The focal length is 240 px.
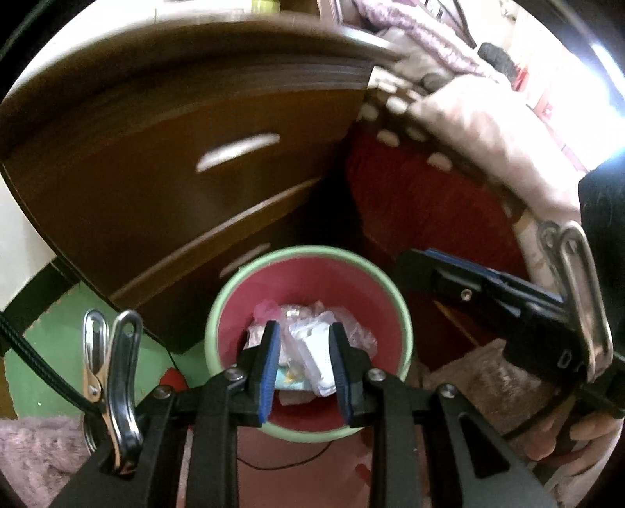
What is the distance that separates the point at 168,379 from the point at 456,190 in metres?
0.583

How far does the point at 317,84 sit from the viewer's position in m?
0.195

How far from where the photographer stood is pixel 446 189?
26.7cm

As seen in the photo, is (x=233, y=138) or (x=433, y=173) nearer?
(x=233, y=138)

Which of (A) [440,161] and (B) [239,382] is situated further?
(A) [440,161]

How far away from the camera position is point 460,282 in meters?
0.077

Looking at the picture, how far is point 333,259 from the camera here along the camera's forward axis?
1.076ft

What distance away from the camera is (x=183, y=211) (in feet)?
0.685

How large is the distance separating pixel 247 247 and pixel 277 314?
12.1cm

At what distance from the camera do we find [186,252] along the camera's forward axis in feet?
0.832

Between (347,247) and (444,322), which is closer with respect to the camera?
(444,322)

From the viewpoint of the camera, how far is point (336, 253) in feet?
1.060

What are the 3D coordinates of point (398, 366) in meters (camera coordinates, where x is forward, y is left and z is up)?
(0.262, -0.118, -0.126)

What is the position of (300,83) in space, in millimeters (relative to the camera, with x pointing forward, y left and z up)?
(181, 3, 175)

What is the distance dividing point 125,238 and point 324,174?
291 millimetres

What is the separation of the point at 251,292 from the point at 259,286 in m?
0.015

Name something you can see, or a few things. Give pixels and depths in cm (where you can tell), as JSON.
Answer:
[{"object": "green mat", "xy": [51, 351]}, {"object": "red skirt", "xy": [422, 195], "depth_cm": 30.1}, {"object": "dark wooden nightstand", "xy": [175, 187], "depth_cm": 18.1}]

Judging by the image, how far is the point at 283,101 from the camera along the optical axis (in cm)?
18.9
